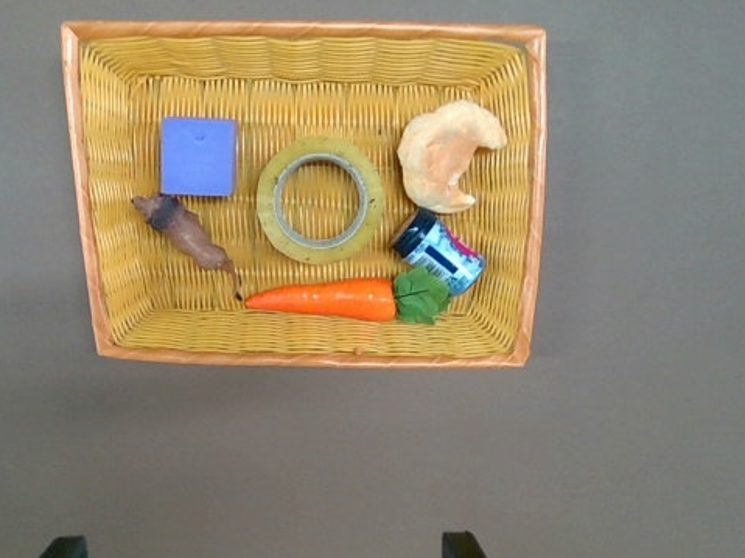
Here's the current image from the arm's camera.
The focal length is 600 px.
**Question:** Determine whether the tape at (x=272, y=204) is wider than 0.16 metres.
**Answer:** no

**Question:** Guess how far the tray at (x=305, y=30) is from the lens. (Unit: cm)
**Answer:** 47.8

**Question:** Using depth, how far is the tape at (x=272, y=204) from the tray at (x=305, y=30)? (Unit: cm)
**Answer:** 14.1

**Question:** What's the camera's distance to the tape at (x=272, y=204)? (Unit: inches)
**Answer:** 20.6

